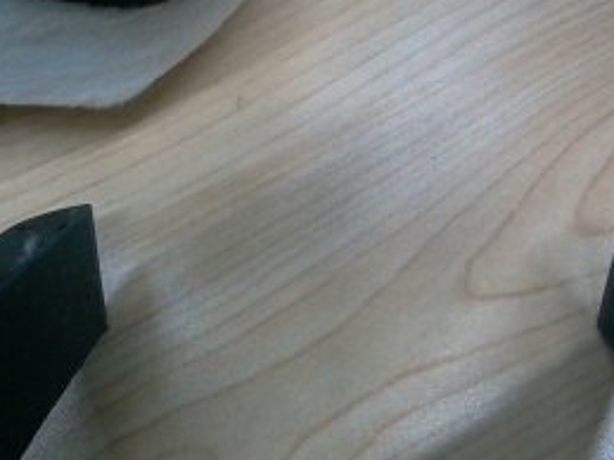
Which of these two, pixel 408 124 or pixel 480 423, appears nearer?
pixel 480 423

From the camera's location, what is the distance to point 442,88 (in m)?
0.118

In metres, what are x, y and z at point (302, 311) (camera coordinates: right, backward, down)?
(-0.001, -0.098, 0.015)

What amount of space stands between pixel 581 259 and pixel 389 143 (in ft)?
0.148

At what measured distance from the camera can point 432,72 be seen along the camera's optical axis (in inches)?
4.71

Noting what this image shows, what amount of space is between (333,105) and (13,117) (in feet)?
0.236

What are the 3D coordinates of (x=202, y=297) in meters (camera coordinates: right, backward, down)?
(-0.020, -0.099, 0.013)

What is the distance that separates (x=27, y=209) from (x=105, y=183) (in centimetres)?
1.7

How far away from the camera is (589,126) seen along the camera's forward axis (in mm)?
114

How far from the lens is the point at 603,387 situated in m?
0.093

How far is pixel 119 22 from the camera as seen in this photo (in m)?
0.076

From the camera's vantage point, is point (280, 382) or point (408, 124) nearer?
point (280, 382)

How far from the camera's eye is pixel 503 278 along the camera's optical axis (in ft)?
0.331

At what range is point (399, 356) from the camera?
9.5 cm

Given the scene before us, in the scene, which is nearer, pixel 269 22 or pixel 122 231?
pixel 122 231

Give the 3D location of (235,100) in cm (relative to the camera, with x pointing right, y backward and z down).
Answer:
(-1.6, -11.6, -2.9)

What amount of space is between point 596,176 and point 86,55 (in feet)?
0.336

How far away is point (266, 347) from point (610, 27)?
114 millimetres

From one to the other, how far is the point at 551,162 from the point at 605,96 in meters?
0.024

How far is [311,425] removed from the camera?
0.091 m

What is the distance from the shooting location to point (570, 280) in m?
0.101
